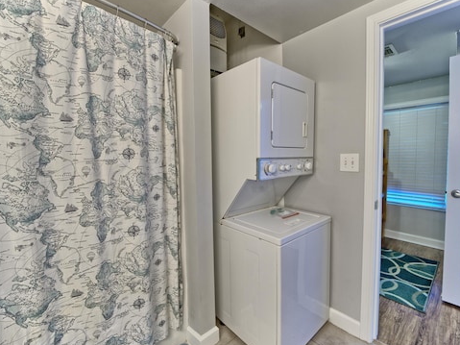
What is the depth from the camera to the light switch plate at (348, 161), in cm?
160.4
